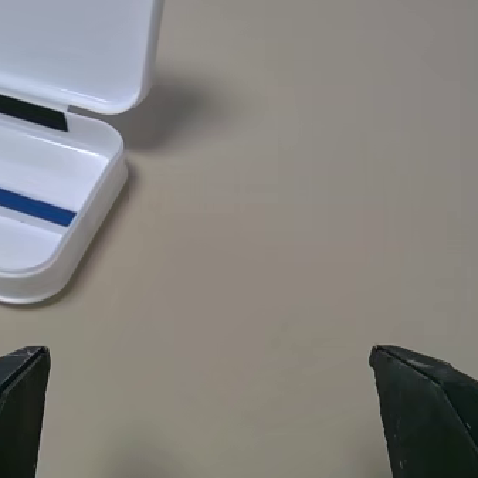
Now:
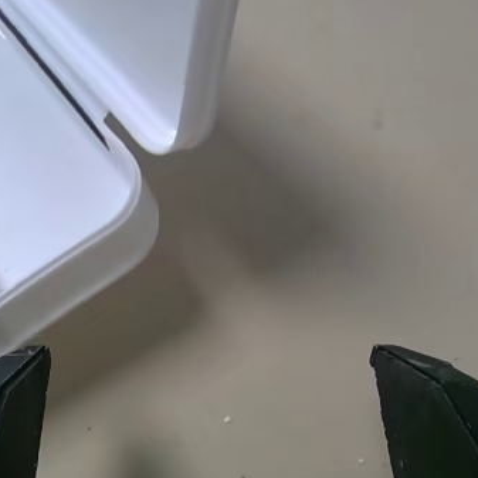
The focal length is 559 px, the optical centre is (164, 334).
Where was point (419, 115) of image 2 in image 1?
[164, 190]
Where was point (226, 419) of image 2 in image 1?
out of view
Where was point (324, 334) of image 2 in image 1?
[81, 390]
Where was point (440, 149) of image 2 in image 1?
[181, 219]
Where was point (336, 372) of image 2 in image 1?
[91, 424]
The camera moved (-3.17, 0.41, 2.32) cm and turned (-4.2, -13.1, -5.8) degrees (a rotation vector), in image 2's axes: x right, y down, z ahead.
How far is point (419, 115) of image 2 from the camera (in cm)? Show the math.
Match in image 1: (164, 190)
Lens distortion: small
Corrected for the turn = (164, 190) rotated by (4.2, 13.1, 5.8) degrees = (313, 148)
Parallax in x = 313 - 419 = -106 px
Pixels from centre = 313 - 164 = 149 px
Depth = (focal length × move right - pixels from centre × move ahead) / parallax = (559 × (-3.17) - 149 × 2.32) / (-106) = (-1772.03 - 345.68) / (-106) = -2117.71 / (-106) = 20.0 cm
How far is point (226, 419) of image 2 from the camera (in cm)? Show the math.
Match in image 1: out of view, so can't triangulate
Depth ≈ 14.9 cm
